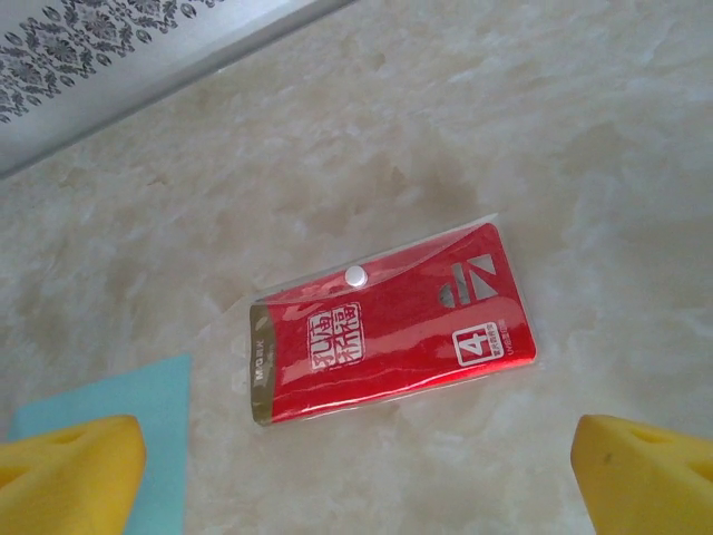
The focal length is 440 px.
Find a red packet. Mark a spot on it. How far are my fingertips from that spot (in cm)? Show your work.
Where the fingertips would meet: at (359, 437), depth: about 9.3 cm
Red packet: at (390, 340), depth: about 23.5 cm
Ahead = object depth - fingertip depth = 23.5 - 9.3 = 14.2 cm
Right of the fingertips: about 1.7 cm
Down from the fingertips: about 0.1 cm
Total distance = sqrt(ahead^2 + right^2 + down^2) = sqrt(14.2^2 + 1.7^2 + 0.1^2) = 14.3 cm
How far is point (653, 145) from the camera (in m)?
0.22
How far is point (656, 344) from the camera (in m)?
0.19
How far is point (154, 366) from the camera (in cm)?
31.7
